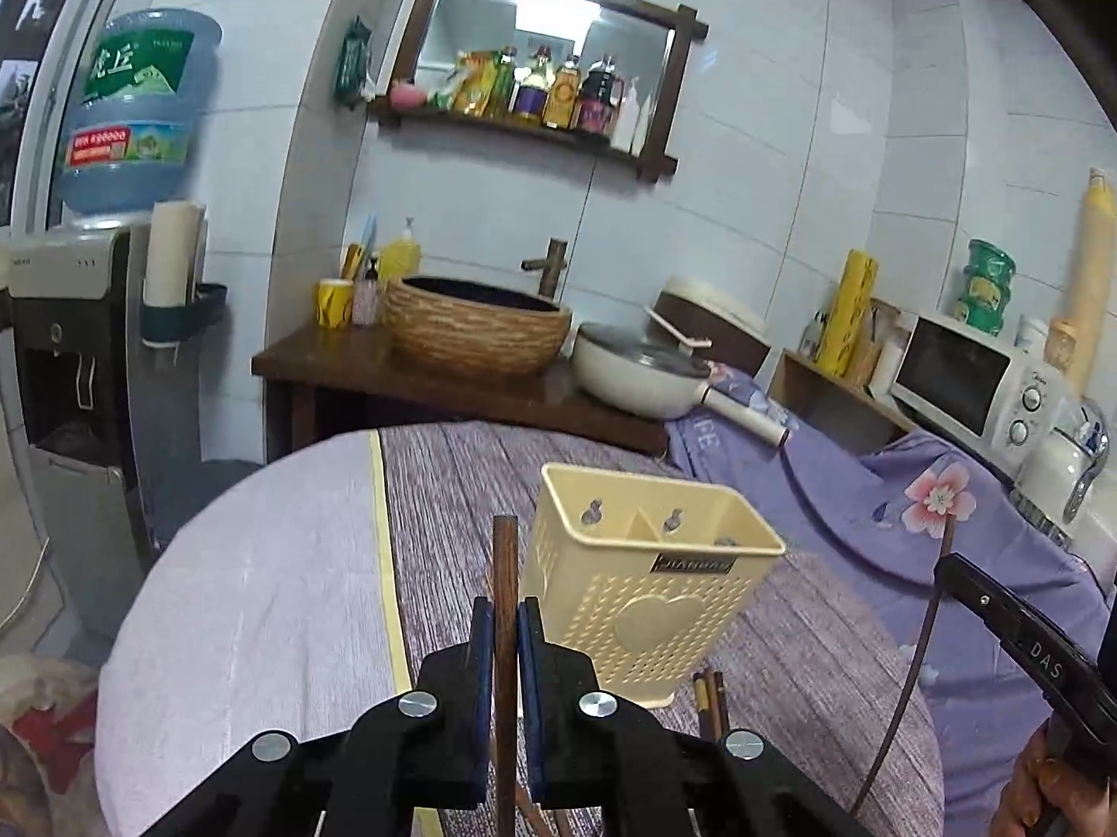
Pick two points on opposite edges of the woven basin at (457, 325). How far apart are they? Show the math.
Actual span ≈ 34.5 cm
Opposite edges: (383, 309), (560, 346)
Apparent span = sqrt((560 - 383)^2 + (346 - 309)^2) = 181 px
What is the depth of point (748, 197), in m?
0.997
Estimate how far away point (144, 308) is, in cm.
56.0
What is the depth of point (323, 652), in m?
0.299
